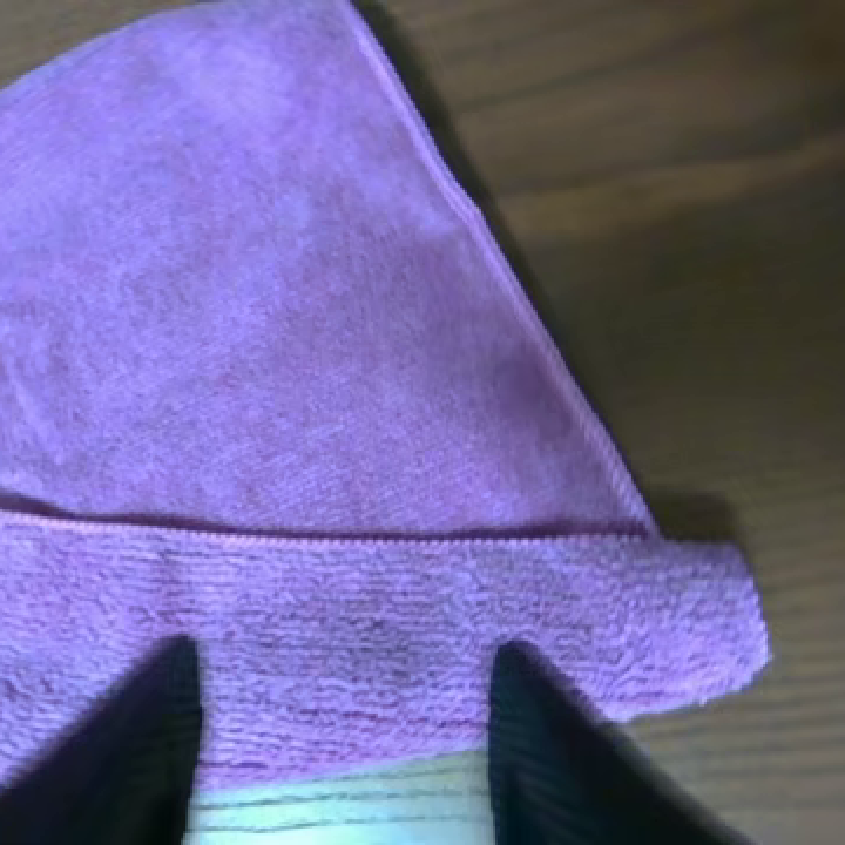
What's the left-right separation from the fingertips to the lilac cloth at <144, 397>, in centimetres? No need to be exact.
left 6
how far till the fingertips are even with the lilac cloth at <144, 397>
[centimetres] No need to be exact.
14
